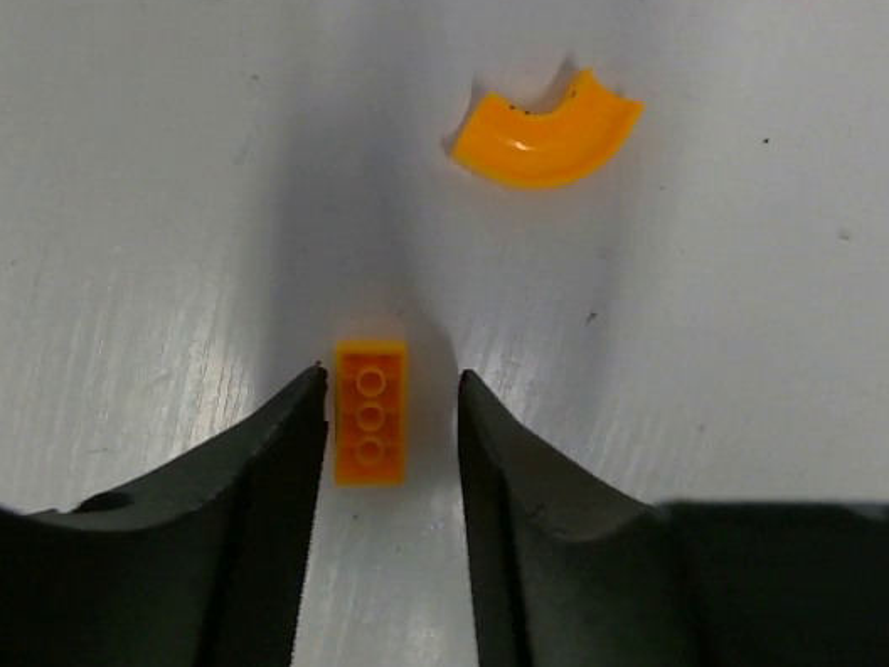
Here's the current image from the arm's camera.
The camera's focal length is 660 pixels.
Q1. How long is the small orange lego brick at (371,368) physically in inches?
A1. 1.4 in

Q2. Set the gripper width for the small orange lego brick at (371,368): how wide is it in inches?
A2. 0.6 in

